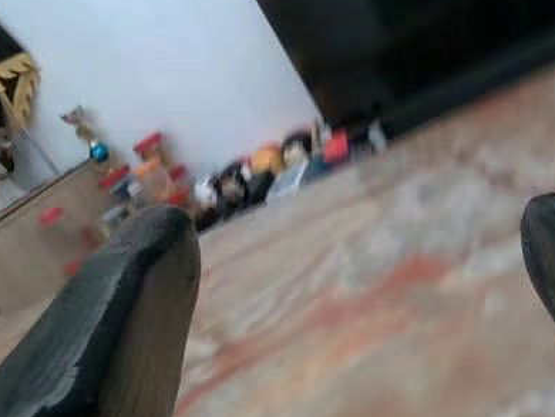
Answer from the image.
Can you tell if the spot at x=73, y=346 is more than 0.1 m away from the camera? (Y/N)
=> N
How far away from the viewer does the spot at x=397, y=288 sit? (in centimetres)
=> 45.2
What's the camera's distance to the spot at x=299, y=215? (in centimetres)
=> 75.7
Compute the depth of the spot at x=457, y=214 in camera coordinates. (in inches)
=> 19.6
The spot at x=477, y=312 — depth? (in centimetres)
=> 36.6
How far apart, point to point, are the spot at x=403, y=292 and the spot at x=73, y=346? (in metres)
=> 0.396
